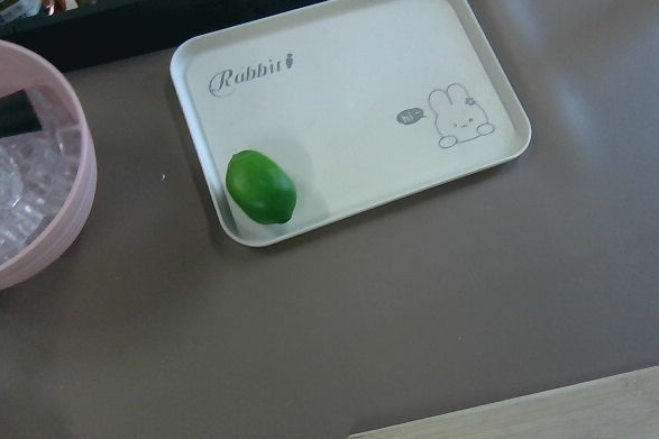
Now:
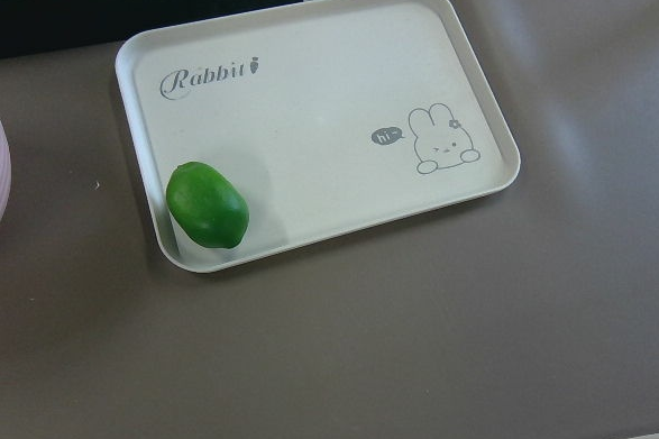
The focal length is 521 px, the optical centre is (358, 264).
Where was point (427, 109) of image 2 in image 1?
[444, 89]
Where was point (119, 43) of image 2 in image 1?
[172, 49]
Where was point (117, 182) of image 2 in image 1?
[179, 173]
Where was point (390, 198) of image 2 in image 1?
[417, 171]
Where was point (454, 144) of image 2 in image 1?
[470, 119]
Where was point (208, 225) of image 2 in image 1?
[263, 204]
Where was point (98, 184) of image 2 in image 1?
[163, 176]
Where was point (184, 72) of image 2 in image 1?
[229, 72]
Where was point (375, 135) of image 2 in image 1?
[400, 116]
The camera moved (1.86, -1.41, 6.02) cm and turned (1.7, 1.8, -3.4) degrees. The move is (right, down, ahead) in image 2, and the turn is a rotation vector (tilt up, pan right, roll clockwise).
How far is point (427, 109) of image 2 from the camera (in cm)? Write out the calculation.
In image 1: (444, 89)
Lens distortion: small
Without the rotation = (444, 89) rotated by (-1.7, -1.8, 3.4) degrees = (436, 112)
Shift in x = 436 - 427 = 9 px, too small to triangulate
Estimated depth ≈ 46.8 cm
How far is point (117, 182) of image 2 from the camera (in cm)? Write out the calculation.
In image 1: (179, 173)
Lens distortion: small
Without the rotation = (179, 173) rotated by (-1.7, -1.8, 3.4) degrees = (167, 177)
Shift in x = 167 - 117 = 50 px
Pixels from centre = 167 - 358 = -191 px
Depth = (focal length · move right - pixels from centre · move ahead) / shift = (521 · 1.86 - (-191) · 6.02) / 50 = (969.06 - (-1149.82)) / 50 = 2118.88 / 50 = 42.4 cm
